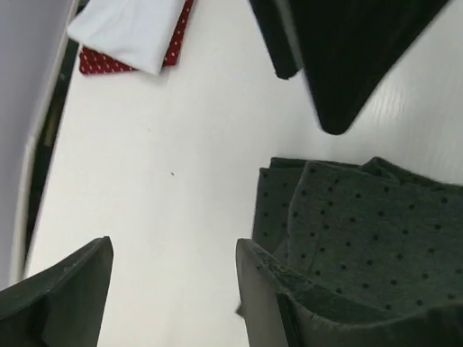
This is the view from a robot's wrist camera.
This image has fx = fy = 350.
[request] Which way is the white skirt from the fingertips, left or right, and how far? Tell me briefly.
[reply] Around 7.1 centimetres left.
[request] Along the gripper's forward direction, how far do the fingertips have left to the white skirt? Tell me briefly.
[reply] 43.1 centimetres ahead.
